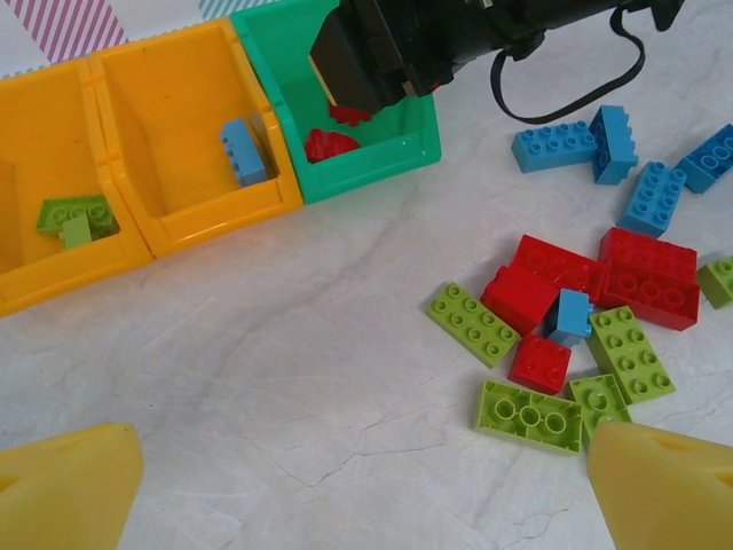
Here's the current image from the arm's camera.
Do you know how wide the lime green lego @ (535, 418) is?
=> My estimate is 0.032 m.
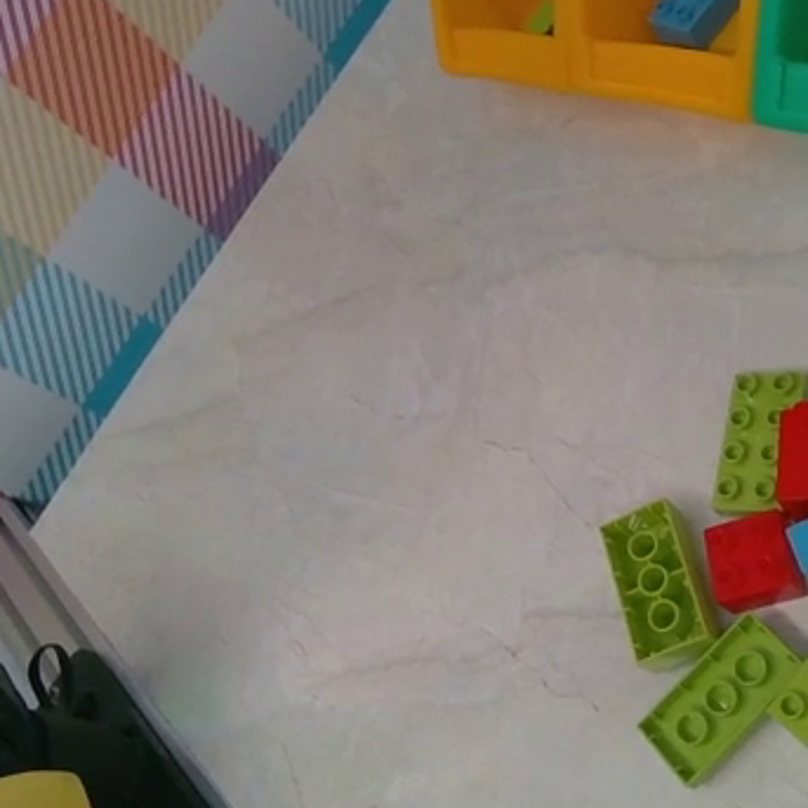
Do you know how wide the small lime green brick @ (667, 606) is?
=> My estimate is 0.035 m.
